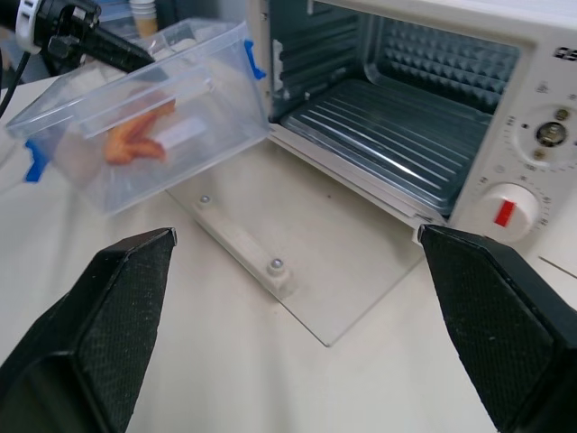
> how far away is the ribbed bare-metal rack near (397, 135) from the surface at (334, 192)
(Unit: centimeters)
9.1 cm
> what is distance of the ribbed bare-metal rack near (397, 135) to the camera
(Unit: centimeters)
37.9 cm
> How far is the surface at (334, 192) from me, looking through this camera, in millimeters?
378 mm
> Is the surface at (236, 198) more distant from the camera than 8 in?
yep
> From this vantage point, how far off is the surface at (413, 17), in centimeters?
24.6 cm
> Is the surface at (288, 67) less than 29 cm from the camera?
nope
